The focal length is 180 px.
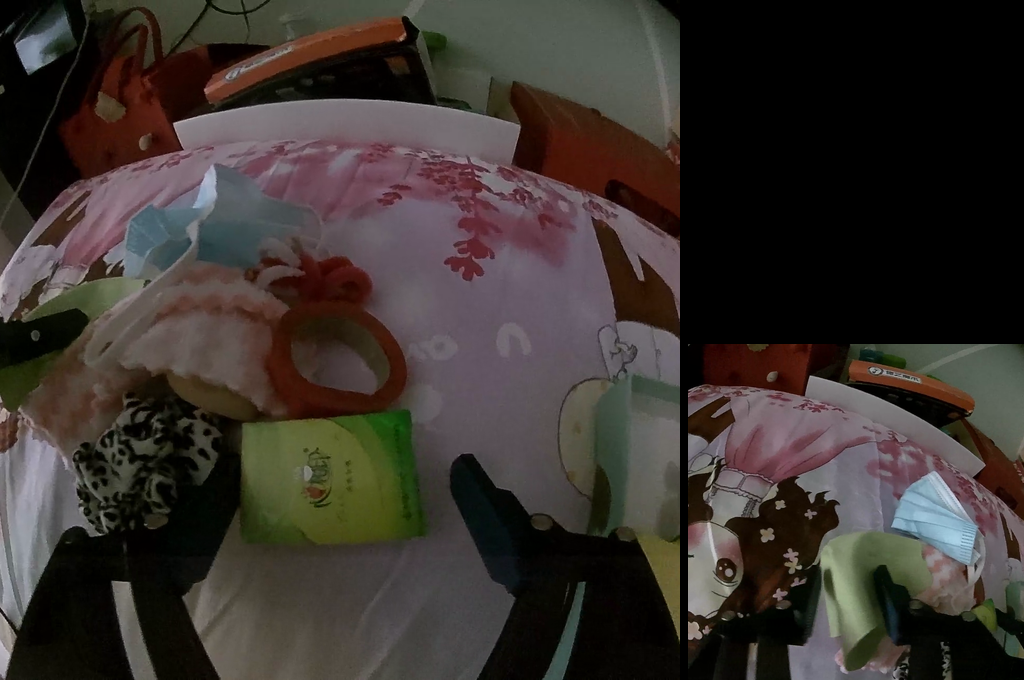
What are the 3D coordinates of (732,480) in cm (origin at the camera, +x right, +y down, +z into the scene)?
(-11.7, -3.2, 14.6)

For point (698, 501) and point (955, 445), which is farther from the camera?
point (955, 445)

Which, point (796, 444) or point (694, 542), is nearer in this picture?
point (694, 542)

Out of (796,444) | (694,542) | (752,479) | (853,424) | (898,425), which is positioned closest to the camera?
(694,542)

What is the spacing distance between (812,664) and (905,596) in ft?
0.295

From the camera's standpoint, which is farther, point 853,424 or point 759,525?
point 853,424

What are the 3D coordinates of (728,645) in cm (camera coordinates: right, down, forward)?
(-5.0, 5.3, 4.5)

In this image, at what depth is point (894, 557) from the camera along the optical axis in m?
0.124

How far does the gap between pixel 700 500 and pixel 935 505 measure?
0.700ft

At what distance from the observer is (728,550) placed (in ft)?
0.381

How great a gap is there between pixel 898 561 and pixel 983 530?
0.232 meters

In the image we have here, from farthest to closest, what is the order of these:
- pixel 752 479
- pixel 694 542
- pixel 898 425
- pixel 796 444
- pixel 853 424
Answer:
pixel 898 425
pixel 853 424
pixel 796 444
pixel 752 479
pixel 694 542

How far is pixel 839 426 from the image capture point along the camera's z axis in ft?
0.811

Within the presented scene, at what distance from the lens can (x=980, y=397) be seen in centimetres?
43.2

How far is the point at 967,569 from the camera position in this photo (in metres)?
0.123

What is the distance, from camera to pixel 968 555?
11.9 cm

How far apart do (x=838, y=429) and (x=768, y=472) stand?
0.124m

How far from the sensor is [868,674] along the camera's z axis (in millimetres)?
104

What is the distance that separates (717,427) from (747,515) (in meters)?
0.144

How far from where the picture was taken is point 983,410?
0.466m

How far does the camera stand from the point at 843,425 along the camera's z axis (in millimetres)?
252

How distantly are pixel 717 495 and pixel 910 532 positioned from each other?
18.5cm

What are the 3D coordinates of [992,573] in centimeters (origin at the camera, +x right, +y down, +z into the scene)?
(21.6, 9.1, 22.0)
